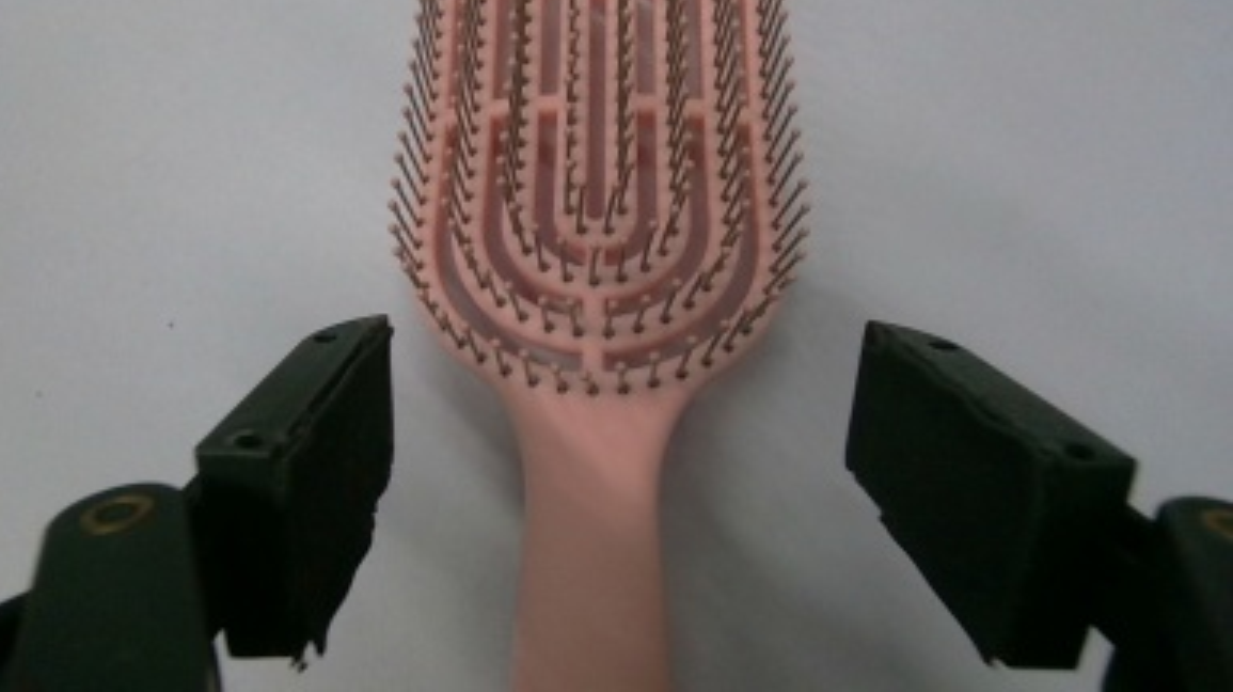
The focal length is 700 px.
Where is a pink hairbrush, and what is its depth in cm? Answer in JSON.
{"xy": [597, 206], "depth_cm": 12.4}
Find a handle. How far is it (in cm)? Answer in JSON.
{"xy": [590, 648], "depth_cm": 8.9}
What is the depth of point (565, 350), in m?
0.11
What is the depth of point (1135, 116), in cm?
13.6
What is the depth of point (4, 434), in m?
0.13
